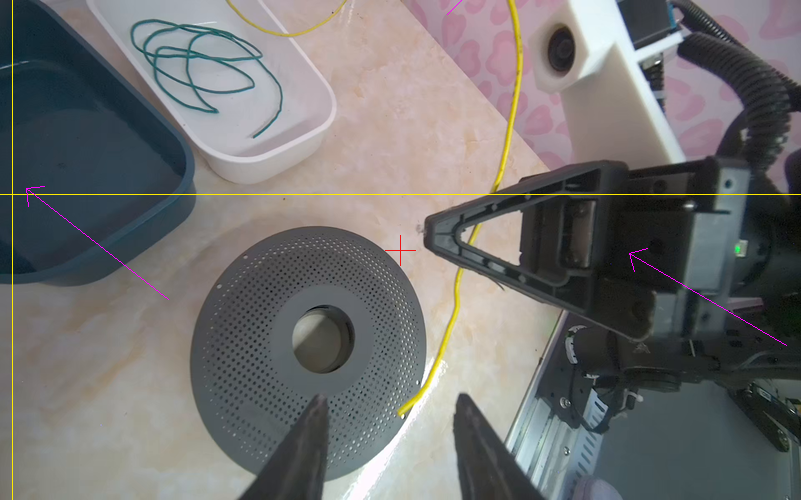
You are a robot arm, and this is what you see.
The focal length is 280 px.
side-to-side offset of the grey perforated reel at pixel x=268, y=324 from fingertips left 9.9 centimeters
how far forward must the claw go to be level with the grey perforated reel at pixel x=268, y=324 12.3 centimeters
